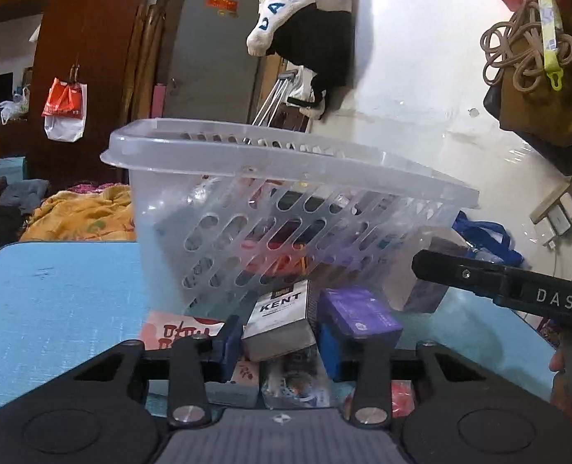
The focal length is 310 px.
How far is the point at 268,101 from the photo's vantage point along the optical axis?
1840 millimetres

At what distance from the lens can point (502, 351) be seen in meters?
0.229

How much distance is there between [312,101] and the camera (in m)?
1.338

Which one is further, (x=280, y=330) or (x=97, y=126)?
(x=97, y=126)

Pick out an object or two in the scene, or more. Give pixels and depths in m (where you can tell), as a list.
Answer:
- KENT box [279,323]
- white basket [238,191]: 0.166 m

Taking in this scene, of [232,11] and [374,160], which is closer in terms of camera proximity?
[374,160]

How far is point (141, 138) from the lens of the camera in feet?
0.457

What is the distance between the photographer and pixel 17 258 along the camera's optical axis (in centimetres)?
22.3

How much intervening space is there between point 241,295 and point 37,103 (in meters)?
2.474

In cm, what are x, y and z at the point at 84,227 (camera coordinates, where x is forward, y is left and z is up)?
(82.8, 63.5, 2.5)

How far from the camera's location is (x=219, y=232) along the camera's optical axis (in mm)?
175

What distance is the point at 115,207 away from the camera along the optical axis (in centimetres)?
100.8

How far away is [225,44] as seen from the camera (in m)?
2.265

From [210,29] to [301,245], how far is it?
2.692 m

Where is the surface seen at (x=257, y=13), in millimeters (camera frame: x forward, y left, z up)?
(2223, 239, 1949)

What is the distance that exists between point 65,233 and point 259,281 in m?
0.898

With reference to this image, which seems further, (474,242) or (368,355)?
(474,242)

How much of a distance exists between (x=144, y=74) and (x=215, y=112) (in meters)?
0.728
